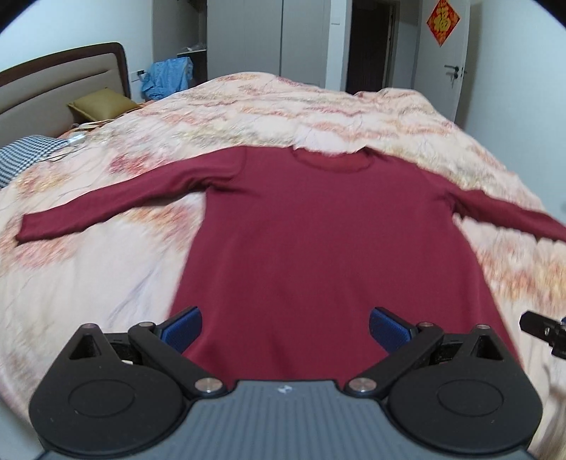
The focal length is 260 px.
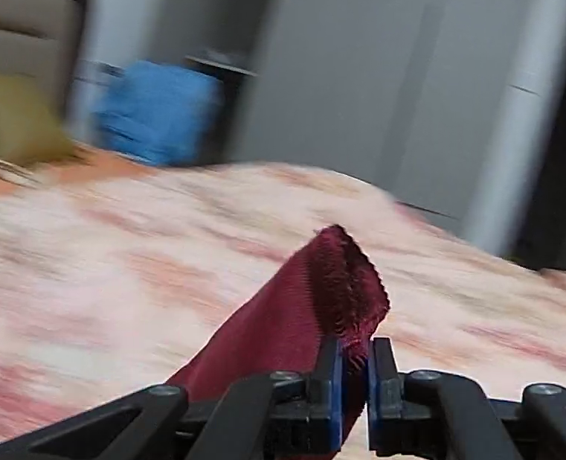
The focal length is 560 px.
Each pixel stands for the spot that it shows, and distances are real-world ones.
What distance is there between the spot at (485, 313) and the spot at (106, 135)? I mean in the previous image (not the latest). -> 1.055 meters
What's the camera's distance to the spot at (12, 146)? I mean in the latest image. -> 1.344 meters
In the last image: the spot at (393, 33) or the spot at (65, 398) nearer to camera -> the spot at (65, 398)
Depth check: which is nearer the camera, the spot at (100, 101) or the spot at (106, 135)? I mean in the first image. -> the spot at (106, 135)
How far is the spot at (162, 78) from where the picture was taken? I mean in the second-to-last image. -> 2.006 meters
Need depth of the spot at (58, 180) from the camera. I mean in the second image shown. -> 1.295 meters
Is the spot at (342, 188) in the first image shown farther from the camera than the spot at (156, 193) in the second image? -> no
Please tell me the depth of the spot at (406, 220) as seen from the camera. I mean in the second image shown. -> 1.509 meters
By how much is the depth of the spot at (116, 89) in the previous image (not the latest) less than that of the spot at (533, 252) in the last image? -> 2.448 meters
